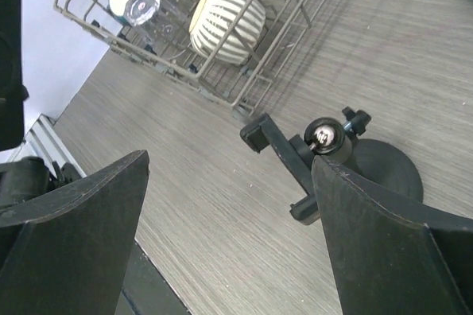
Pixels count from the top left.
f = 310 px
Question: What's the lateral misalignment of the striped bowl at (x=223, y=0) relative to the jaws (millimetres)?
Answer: 12 millimetres to the left to line up with the striped bowl at (x=223, y=0).

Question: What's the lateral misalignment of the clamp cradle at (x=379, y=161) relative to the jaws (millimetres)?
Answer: 157 millimetres to the right to line up with the clamp cradle at (x=379, y=161).

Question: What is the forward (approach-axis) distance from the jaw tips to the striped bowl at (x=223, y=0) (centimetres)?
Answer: Roughly 26.5 centimetres.

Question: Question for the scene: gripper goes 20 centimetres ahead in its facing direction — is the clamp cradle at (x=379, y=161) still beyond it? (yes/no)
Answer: No

